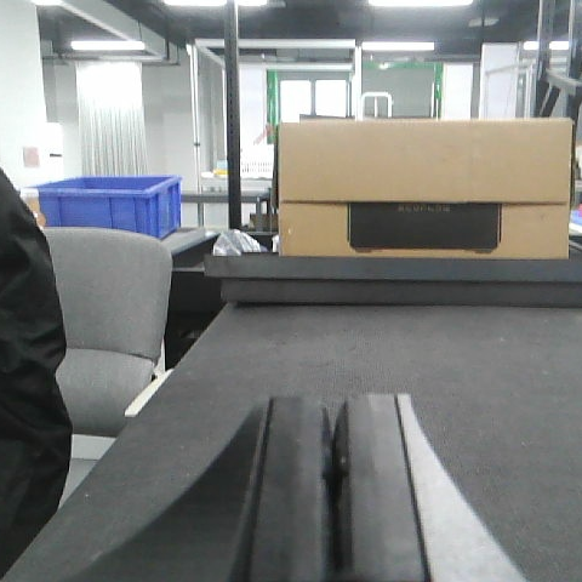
1. To slide the cardboard box at pixel (421, 187) away from the centre of the photo, which side of it should I push, left or right?
left
2. If this photo were rotated 90 degrees clockwise, would the cardboard box at pixel (421, 187) end up nearer the top or bottom?
bottom
3. Is the blue crate at pixel (126, 203) less or more of a hazard to an arm working on the left side of the view than to one on the right?
more
